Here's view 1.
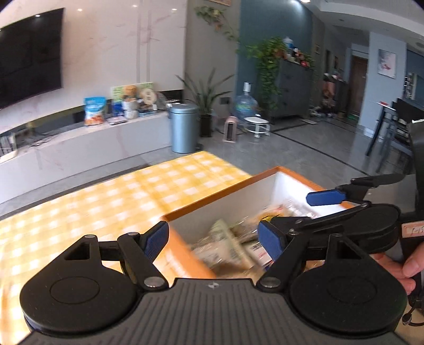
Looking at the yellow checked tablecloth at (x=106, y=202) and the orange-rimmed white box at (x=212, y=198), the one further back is the yellow checked tablecloth.
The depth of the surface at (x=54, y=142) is 1.08 m.
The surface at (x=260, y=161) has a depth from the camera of 1.61 m.
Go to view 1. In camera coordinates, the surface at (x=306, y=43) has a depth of 2.70 m.
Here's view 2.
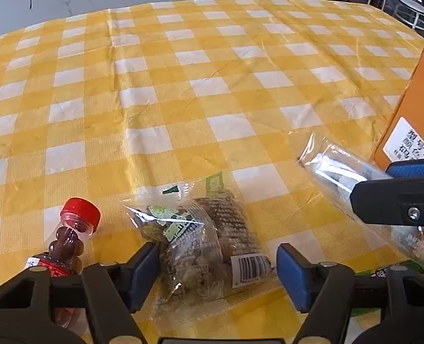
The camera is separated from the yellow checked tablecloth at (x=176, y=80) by 0.27 m.
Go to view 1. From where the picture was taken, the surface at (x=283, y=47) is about 2.16 m away.
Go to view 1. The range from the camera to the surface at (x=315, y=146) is 2.05 m.
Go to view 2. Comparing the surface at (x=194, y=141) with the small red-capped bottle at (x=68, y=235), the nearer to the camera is the small red-capped bottle at (x=68, y=235).
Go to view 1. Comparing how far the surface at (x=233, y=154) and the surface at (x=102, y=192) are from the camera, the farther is the surface at (x=233, y=154).
